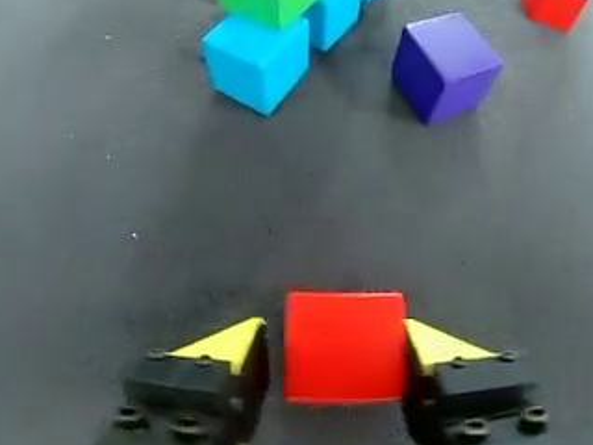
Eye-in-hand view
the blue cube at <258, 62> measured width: 4.1 cm.
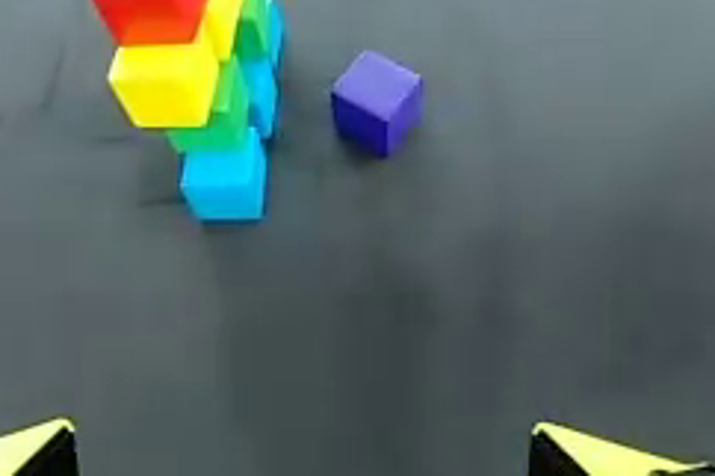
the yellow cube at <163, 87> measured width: 3.8 cm.
